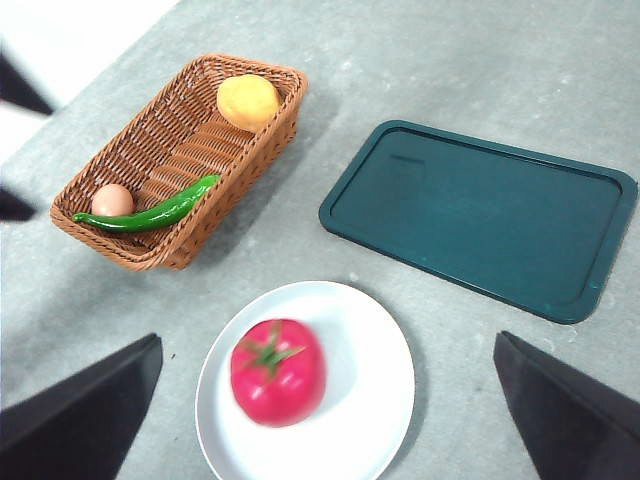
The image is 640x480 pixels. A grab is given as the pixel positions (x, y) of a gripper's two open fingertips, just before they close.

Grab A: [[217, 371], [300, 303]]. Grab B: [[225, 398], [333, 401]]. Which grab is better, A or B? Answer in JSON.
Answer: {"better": "B", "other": "slips"}

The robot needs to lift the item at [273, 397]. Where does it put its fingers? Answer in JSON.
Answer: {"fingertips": [[241, 419], [318, 331]]}

